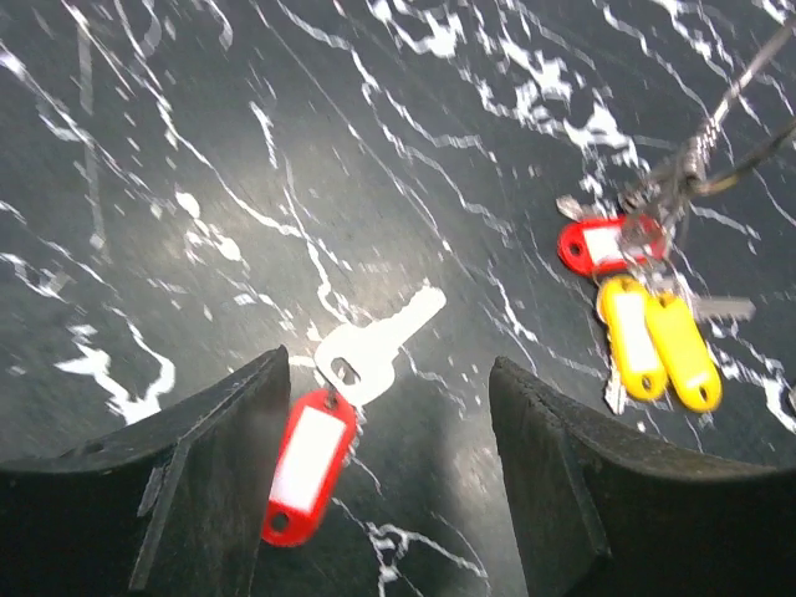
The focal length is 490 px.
[request] Suppose the yellow key near (673, 328) gets nudged to the left in the picture; would it end up more centred?
Options: no | yes
[reply] yes
[request] From the camera's view, which way should the red-tagged key near (321, 423) be slid if it is meant to get closer to the yellow key near (673, 328) sideways: left or right?
Options: left | right
[reply] right
